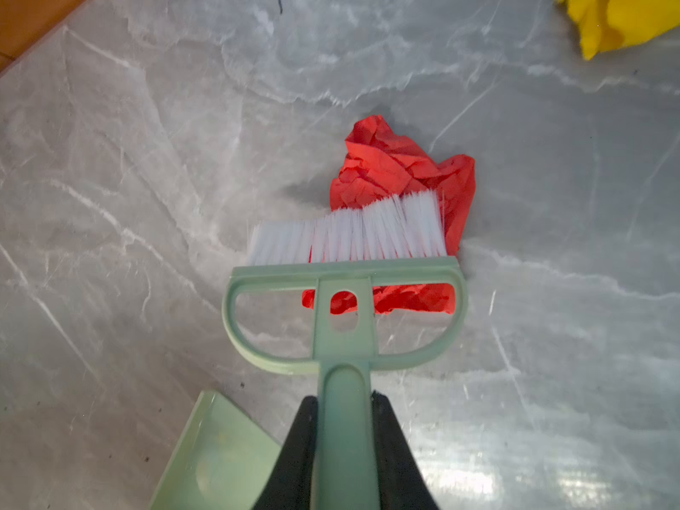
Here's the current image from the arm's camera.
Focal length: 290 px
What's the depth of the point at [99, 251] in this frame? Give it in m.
Approx. 0.263 m.
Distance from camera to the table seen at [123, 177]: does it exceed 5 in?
Yes.
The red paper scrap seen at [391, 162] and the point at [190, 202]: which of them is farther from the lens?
The point at [190, 202].
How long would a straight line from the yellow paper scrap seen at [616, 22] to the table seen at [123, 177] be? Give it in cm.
Approx. 33.0 cm.
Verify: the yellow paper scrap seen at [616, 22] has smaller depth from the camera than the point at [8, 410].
Yes.
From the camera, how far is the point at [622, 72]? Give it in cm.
Approx. 12.5 cm.
